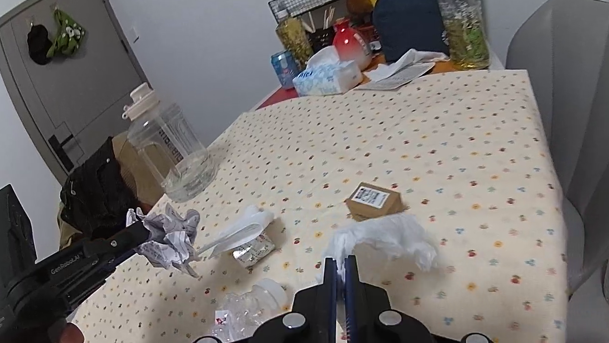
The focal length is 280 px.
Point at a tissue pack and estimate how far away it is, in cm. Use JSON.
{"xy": [327, 78], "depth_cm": 56.8}
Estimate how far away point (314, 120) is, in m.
0.531
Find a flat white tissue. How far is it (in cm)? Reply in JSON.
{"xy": [244, 228], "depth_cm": 27.0}
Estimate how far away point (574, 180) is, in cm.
48.3
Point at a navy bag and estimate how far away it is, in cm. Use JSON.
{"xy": [412, 13], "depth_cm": 52.8}
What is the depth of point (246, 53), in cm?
112.3
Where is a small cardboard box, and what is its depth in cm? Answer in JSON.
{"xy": [376, 200], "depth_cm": 26.4}
